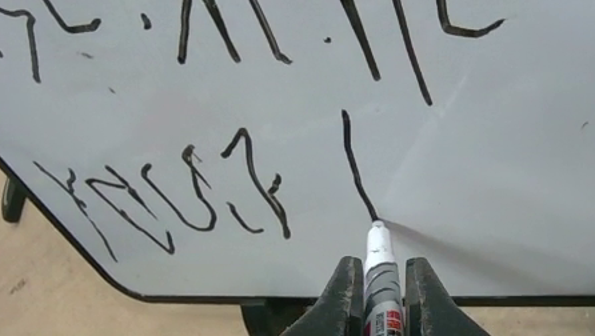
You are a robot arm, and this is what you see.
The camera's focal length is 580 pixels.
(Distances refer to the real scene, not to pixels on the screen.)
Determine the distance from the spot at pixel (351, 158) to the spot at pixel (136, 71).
0.074 m

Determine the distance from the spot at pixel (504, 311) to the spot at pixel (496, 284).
0.033 m

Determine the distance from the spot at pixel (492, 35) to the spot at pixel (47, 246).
0.361 m

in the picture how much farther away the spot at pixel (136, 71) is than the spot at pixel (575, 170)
0.043 m

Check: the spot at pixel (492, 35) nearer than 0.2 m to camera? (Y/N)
Y

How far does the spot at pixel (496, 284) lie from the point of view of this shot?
0.195 m

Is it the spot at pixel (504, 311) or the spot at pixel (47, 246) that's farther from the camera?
the spot at pixel (47, 246)

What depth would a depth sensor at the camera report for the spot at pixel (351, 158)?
0.184 m

